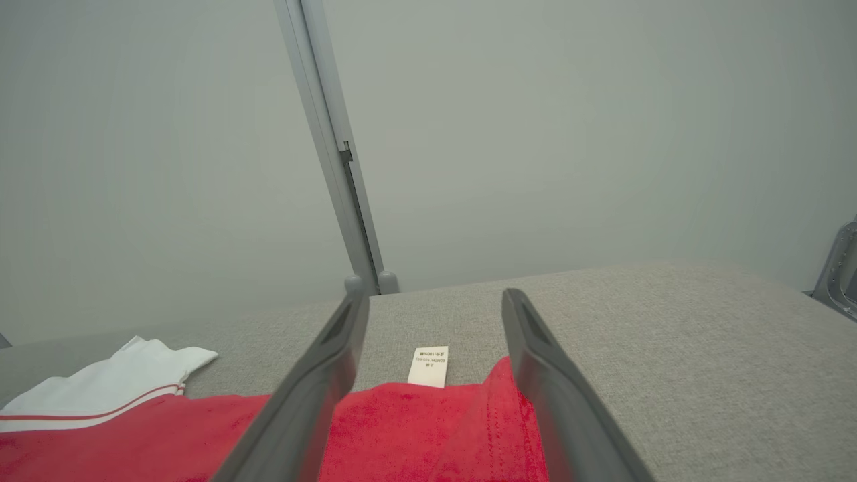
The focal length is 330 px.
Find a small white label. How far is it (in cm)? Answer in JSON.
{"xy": [428, 366], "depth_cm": 23.1}
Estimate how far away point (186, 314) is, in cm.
72.3
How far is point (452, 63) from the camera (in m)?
0.507
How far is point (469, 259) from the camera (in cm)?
65.3
